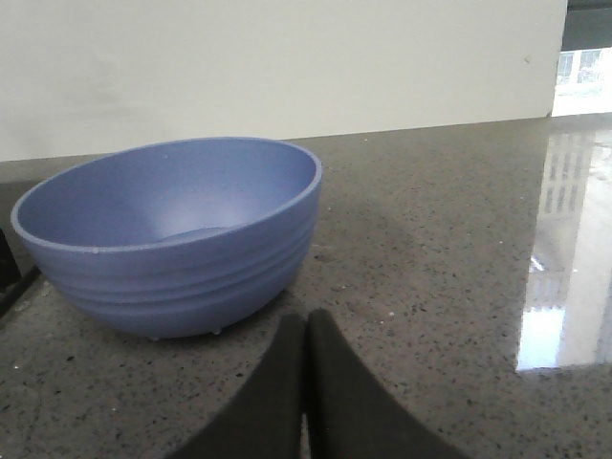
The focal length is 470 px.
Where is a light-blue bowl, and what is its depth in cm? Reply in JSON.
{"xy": [208, 252], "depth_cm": 18.1}
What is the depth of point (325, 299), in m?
0.26
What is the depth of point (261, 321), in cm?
24.8
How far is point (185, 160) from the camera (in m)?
0.31
